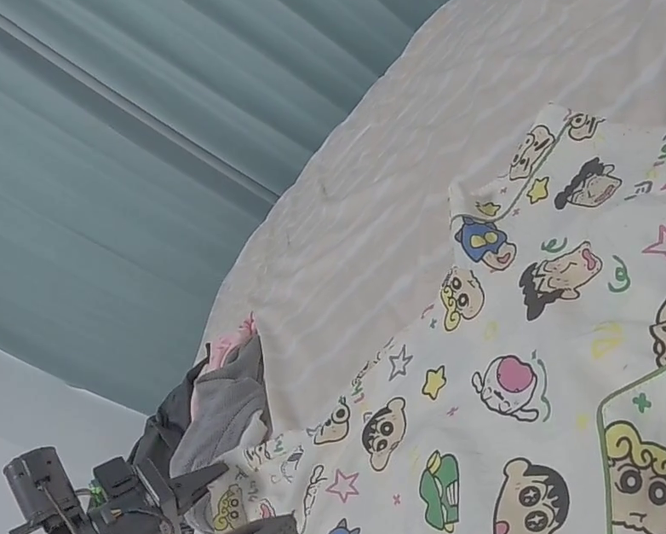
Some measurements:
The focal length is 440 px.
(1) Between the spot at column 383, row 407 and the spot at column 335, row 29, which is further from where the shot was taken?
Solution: The spot at column 335, row 29 is the farther one.
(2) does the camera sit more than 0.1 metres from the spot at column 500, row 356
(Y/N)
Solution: Y
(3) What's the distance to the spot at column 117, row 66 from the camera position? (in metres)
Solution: The depth is 1.476 metres.
